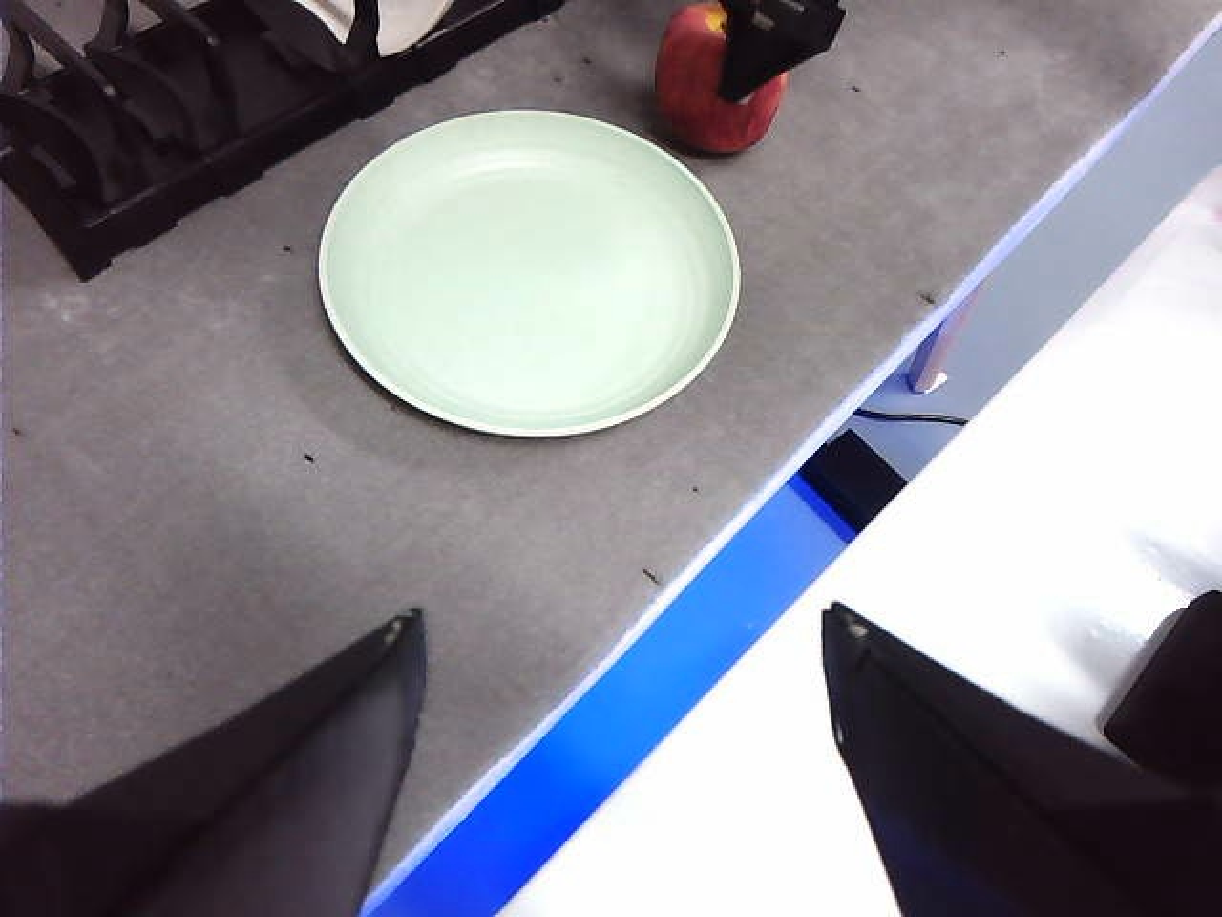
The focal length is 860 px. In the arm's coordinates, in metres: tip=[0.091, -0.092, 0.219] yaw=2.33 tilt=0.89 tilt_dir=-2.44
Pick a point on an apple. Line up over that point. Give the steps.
Apple: pixel (715, 125)
Where the gripper would land: (583, 830)
Offset right in the image ~ 0.061 m
Offset up in the image ~ 0.342 m
Image right, in the arm's axes = (cos(yaw), sin(yaw)) = (cos(2.33), sin(2.33)) = (-0.688, 0.725)
Image up, in the arm's axes = (-sin(yaw), cos(yaw)) = (-0.725, -0.688)
Move = offset right * image right + offset up * image up = 0.061 * (-0.688, 0.725) + 0.342 * (-0.725, -0.688) = (-0.290, -0.191) m
Goal = tip + move = (0.091, -0.092) + (-0.290, -0.191) = (-0.199, -0.283) m
Length of the move = sqrt((-0.290)**2 + (-0.191)**2) = 0.347 m
Lined up to begin with (within 0.02 m)? 0.347 >= 0.02, so no
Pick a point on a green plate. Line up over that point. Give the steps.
Green plate: pixel (527, 268)
Where the gripper would land: (583, 830)
Offset right in the image ~ -0.034 m
Offset up in the image ~ 0.259 m
Image right, in the arm's axes = (cos(yaw), sin(yaw)) = (cos(2.33), sin(2.33)) = (-0.688, 0.725)
Image up, in the arm's axes = (-sin(yaw), cos(yaw)) = (-0.725, -0.688)
Move = offset right * image right + offset up * image up = -0.034 * (-0.688, 0.725) + 0.259 * (-0.725, -0.688) = (-0.164, -0.203) m
Goal = tip + move = (0.091, -0.092) + (-0.164, -0.203) = (-0.073, -0.295) m
Length of the move = sqrt((-0.164)**2 + (-0.203)**2) = 0.261 m
Lined up to begin with (within 0.02 m)? 0.261 >= 0.02, so no
